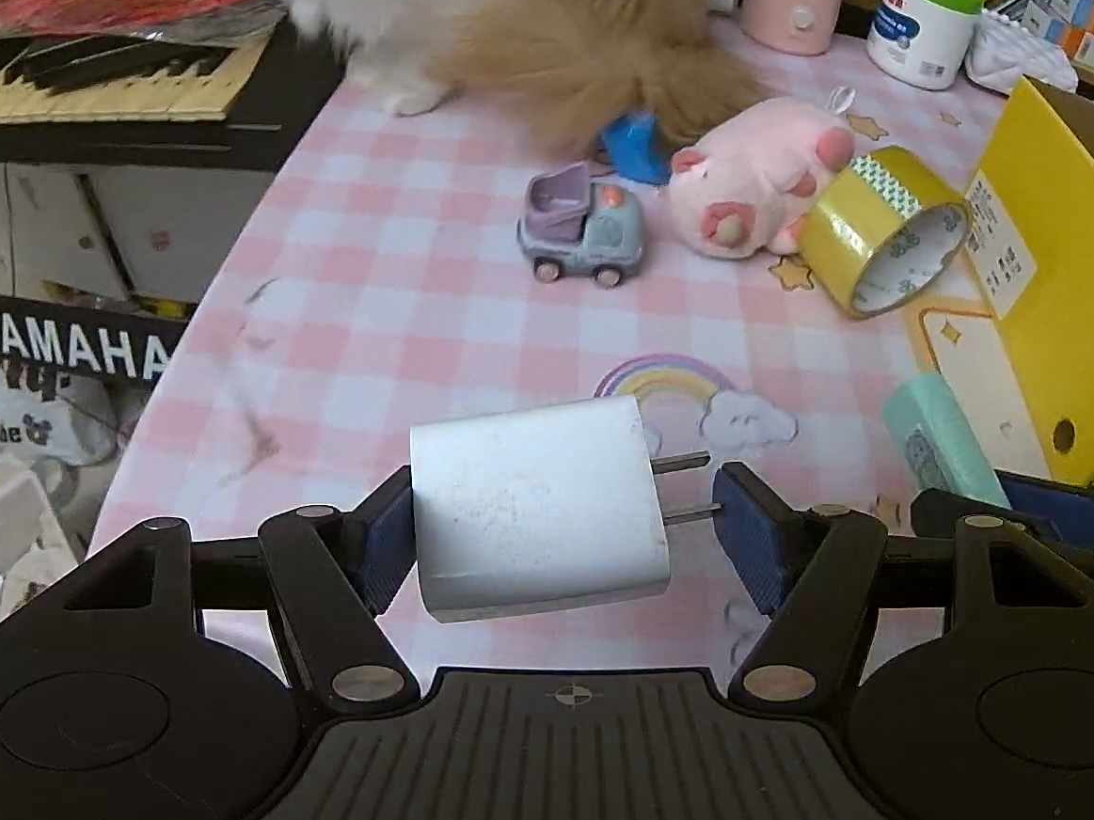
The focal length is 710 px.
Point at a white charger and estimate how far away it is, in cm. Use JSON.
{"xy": [538, 507], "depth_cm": 12.6}
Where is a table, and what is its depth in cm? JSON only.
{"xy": [385, 319], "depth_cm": 32.0}
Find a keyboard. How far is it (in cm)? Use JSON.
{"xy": [37, 74], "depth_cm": 39.3}
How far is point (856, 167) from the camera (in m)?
0.316
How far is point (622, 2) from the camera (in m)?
0.380
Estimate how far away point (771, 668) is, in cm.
6.2
